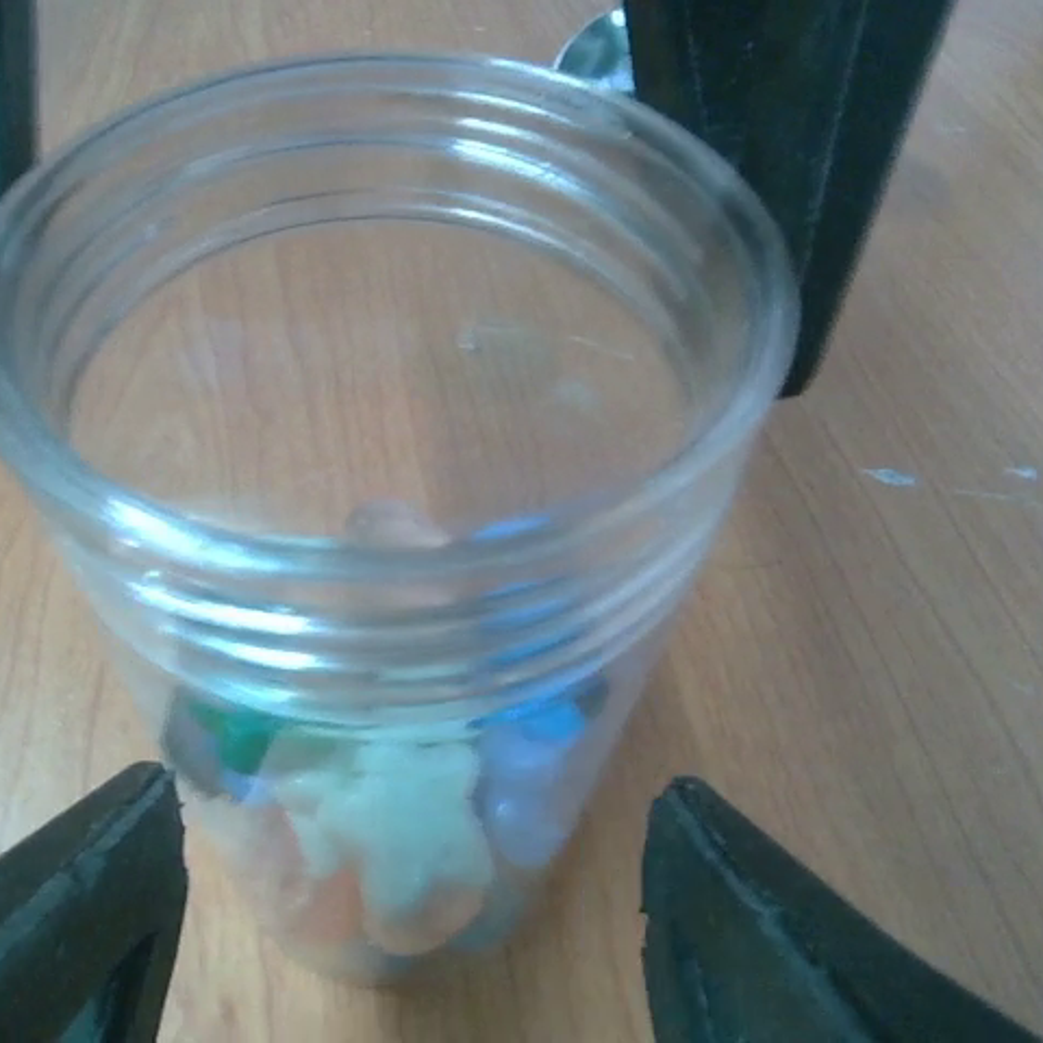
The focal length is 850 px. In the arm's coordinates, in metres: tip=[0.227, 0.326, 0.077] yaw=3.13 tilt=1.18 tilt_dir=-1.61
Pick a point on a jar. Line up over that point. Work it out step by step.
Jar: pixel (368, 587)
Spot straight below the gripper: (401, 973)
Gap right in the picture ≈ -0.006 m
Gap up in the picture ≈ -0.007 m, after correcting for the viewing angle (in raw pixels, the point is above the landing spot)
Picture right, in the arm's axes = (cos(yaw), sin(yaw)) = (cos(3.13), sin(3.13)) = (-1.000, 0.012)
Picture up, in the arm's axes = (-sin(yaw), cos(yaw)) = (-0.012, -1.000)
Move = gap right * picture right + gap up * picture up = -0.006 * (-1.000, 0.012) + (-0.007) * (-0.012, -1.000) = (0.006, 0.007) m
Goal = tip + move = (0.227, 0.326) + (0.006, 0.007) = (0.233, 0.333) m
Length of the move = sqrt(0.006^2 + 0.007^2) = 0.009 m
Already lined up (within 0.02 m)? 0.009 < 0.02, so yes
